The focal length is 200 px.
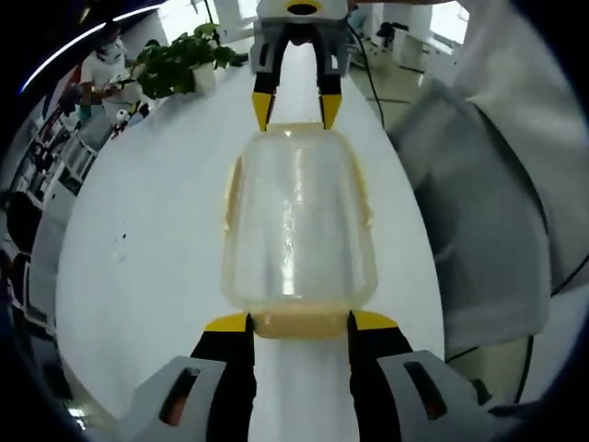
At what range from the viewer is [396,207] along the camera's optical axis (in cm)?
28.8

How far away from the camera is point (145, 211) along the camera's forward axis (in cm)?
32.3

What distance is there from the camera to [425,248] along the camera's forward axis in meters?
0.255

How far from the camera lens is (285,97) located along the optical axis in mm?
454

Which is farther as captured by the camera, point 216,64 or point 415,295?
point 216,64

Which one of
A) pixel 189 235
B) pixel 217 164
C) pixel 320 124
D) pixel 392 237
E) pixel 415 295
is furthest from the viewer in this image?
pixel 217 164

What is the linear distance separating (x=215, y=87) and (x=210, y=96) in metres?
0.057

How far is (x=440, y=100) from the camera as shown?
9.24 inches

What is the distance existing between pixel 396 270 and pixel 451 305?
121 millimetres

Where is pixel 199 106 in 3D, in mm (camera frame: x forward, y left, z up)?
(492, 324, 373)

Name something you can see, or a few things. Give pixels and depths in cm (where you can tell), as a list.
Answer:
- container (296, 221)
- chair (478, 221)
- white table (147, 239): 29.3 cm
- plant (179, 62)

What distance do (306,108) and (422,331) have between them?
1.668 ft

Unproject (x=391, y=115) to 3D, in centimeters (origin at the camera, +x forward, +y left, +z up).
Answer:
(164.3, -95.5, 109.7)

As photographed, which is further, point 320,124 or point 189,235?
point 189,235

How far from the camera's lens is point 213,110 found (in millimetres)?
460

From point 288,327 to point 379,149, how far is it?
0.355 m

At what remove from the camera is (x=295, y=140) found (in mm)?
210

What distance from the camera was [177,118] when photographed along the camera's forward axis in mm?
480
